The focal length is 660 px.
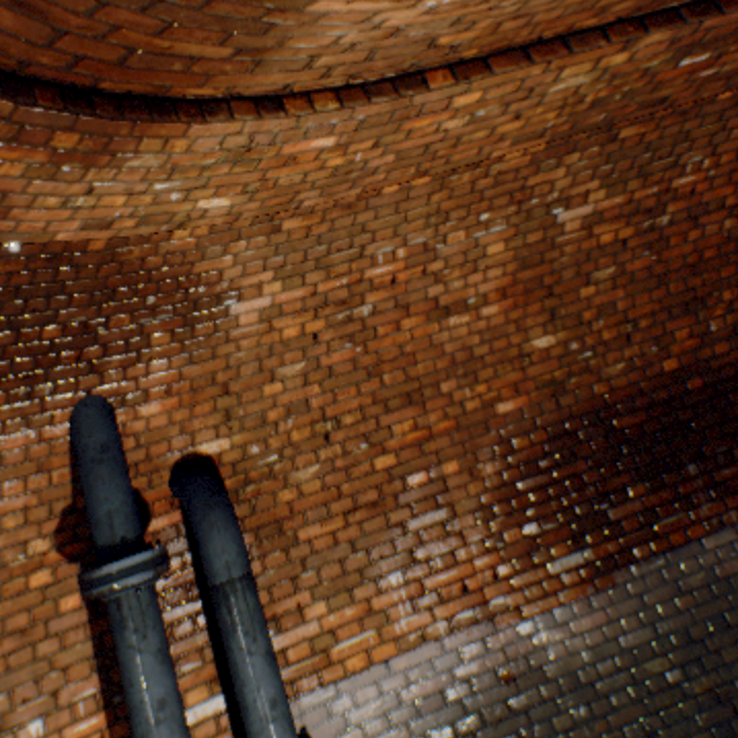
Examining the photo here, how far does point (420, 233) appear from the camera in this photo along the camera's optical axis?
387 centimetres

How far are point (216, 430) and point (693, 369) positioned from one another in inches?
137

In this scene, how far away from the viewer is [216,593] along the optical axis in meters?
3.70

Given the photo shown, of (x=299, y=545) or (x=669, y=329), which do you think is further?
(x=669, y=329)

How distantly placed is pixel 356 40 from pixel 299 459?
2.97m

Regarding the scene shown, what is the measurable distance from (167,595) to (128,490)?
926 millimetres

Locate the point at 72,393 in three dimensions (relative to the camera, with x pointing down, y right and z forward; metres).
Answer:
(0.13, -1.62, 3.46)

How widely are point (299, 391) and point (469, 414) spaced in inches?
49.0

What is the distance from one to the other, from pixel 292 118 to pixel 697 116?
9.31ft

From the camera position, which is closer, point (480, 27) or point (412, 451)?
point (480, 27)

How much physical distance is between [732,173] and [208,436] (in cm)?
383

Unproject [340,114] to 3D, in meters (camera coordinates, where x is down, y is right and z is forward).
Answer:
(-0.96, -0.11, 2.36)

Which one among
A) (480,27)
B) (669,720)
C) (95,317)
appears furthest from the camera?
(669,720)

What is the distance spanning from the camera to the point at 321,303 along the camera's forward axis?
396cm

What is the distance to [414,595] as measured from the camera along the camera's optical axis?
469 centimetres

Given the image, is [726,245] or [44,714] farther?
[726,245]

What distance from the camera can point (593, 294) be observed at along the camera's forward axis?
4.74 metres

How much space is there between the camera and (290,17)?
5.41 feet

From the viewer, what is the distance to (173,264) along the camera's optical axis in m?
3.21

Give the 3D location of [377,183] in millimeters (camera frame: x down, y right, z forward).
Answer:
(-910, 31, 3136)

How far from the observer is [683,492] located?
5.14 m

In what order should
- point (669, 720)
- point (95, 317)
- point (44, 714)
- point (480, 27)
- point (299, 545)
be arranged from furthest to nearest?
point (669, 720) → point (299, 545) → point (44, 714) → point (95, 317) → point (480, 27)

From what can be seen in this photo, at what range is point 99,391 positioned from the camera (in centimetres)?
355
